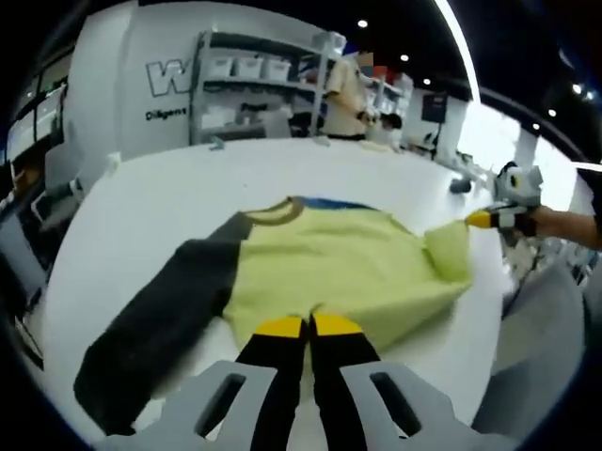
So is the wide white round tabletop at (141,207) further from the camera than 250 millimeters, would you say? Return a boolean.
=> True
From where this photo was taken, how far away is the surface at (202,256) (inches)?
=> 9.3 inches
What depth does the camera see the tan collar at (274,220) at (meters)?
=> 0.346 meters
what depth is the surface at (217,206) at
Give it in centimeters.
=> 37.1 centimeters
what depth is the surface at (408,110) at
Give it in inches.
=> 163.2 inches
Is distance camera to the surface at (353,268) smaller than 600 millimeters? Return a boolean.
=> True
